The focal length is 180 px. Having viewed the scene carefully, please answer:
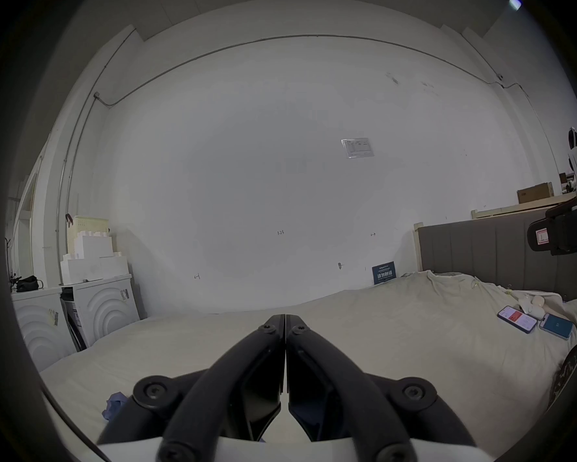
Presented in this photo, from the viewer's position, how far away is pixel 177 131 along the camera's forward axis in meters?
1.265

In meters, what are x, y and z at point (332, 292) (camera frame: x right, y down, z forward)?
(0.288, 0.403, 1.145)

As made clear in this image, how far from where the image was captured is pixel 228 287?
116.5 centimetres

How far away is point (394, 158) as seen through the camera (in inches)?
47.23

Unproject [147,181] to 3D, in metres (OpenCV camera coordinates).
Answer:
(-1.207, -0.430, 1.242)

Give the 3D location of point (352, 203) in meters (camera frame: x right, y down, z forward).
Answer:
(0.432, -0.185, 1.187)

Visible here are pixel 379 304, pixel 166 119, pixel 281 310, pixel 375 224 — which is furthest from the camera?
pixel 166 119

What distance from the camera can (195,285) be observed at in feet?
3.846

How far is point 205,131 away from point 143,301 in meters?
1.512

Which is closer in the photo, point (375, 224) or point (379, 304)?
point (379, 304)

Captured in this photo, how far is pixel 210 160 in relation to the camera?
123.2 centimetres

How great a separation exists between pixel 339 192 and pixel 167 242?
1302 mm

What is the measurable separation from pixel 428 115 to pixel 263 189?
1730 millimetres

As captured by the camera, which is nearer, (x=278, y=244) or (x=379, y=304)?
(x=379, y=304)

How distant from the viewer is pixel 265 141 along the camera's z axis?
1.230 m

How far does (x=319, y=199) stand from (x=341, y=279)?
549mm

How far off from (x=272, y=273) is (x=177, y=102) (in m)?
1.830

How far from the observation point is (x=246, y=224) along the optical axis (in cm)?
119.3

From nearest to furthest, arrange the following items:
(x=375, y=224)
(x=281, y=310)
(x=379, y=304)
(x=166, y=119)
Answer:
(x=379, y=304) → (x=281, y=310) → (x=375, y=224) → (x=166, y=119)

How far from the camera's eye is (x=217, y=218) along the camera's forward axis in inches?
47.28

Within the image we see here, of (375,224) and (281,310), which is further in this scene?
(375,224)

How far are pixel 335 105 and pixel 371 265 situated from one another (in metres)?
1.260

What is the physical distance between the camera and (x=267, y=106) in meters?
1.251
